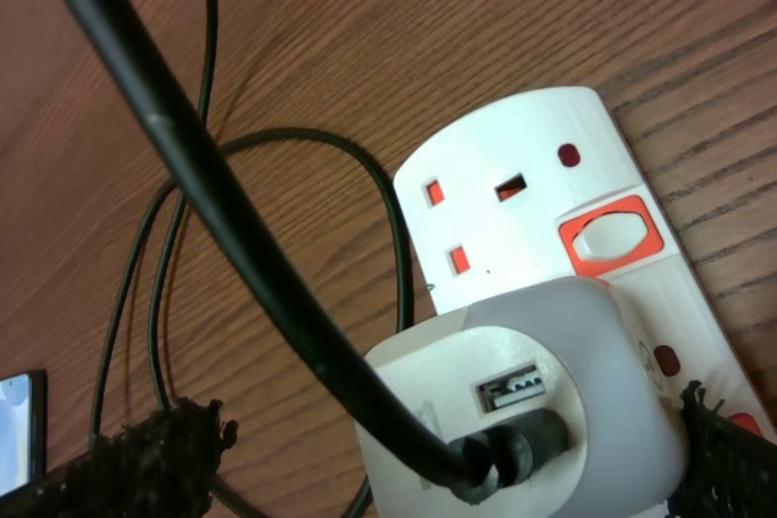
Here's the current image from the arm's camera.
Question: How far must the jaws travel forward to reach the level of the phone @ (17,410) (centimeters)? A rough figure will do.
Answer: About 18 cm, forward only.

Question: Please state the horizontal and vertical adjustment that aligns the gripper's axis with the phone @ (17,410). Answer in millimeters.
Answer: Move 306 mm left and 165 mm down.

